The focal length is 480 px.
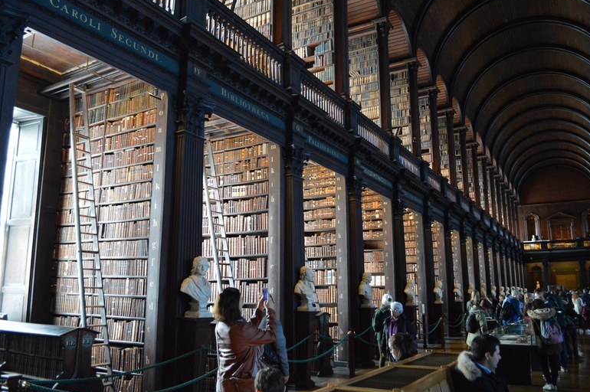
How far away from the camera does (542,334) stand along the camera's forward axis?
19.8 feet

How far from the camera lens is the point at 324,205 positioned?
896 cm

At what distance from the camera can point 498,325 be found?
905 centimetres

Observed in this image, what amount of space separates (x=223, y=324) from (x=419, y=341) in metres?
10.0

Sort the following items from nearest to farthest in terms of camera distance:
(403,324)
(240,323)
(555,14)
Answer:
1. (240,323)
2. (403,324)
3. (555,14)

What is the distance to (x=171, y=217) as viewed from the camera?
4.94 metres

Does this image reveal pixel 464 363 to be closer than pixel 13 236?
Yes

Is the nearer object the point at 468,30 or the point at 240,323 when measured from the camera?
the point at 240,323

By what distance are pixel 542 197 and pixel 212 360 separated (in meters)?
33.7

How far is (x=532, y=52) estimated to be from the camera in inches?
745

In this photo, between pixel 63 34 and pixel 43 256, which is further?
pixel 43 256

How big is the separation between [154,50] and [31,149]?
283 cm

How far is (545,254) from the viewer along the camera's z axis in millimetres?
32072

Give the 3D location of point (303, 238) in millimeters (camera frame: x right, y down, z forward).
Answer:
(116, 618, 6958)

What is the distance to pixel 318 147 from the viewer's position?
770cm

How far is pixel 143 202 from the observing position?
19.7 ft

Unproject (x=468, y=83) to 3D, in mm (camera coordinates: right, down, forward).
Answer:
(6747, -4365, 18658)

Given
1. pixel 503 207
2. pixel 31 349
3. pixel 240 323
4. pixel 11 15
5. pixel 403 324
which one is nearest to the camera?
pixel 240 323

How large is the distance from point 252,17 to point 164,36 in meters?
3.30

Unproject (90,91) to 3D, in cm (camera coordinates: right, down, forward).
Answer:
(-286, -146, 668)

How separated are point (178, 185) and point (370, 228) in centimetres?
651

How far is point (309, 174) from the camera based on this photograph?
30.5 ft

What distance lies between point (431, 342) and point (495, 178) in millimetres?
17677
